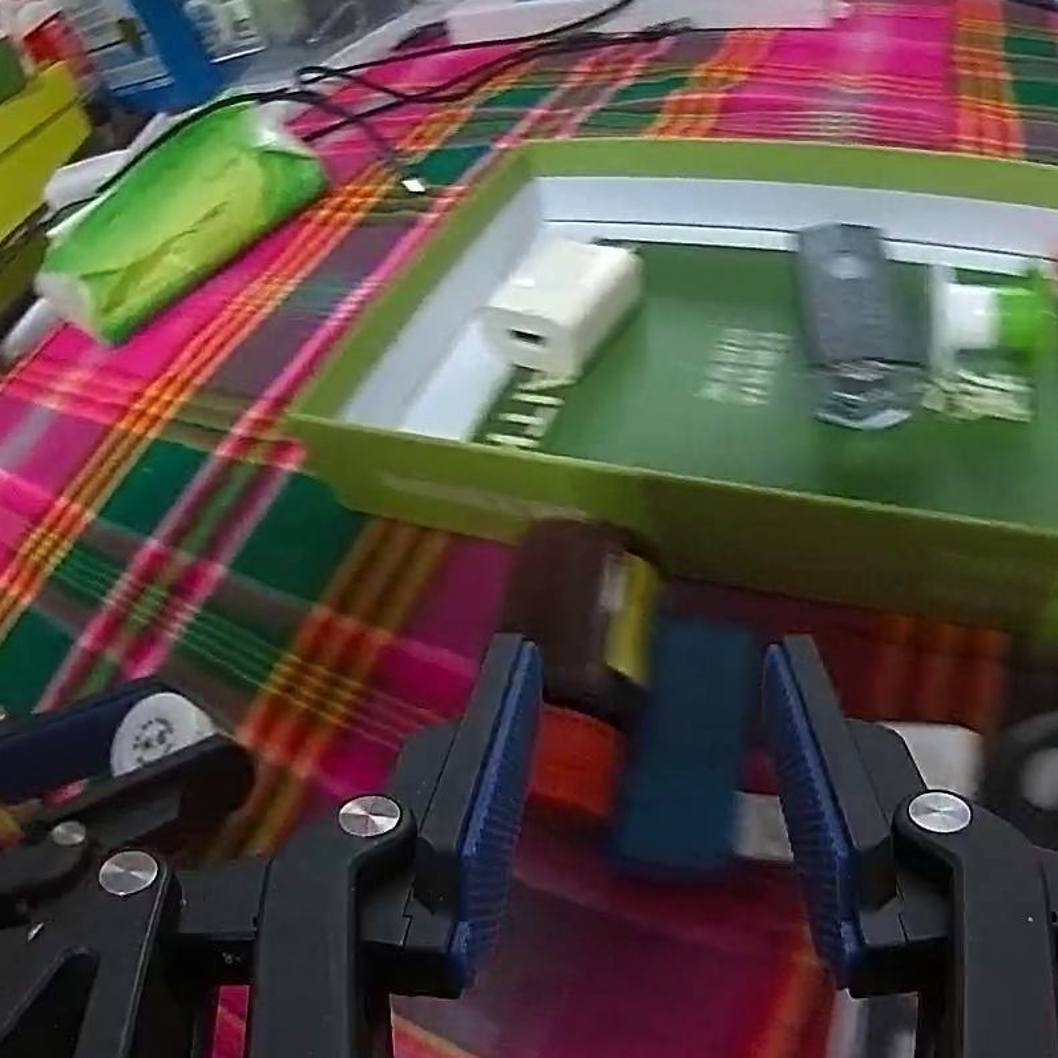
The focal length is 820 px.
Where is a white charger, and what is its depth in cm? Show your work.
Pixel: (572, 295)
Edge pixels: (513, 363), (607, 246)
Size in the image = √((607 - 513)² + (363 - 246)²) = 150 px
Physical size ≈ 4.5 cm
Distance = focal length × physical size / size in the image = 820 × 4.5 / 150 = 24.6 cm
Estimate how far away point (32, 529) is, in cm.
23.0
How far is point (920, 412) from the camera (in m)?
0.20
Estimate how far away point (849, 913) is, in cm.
7.0
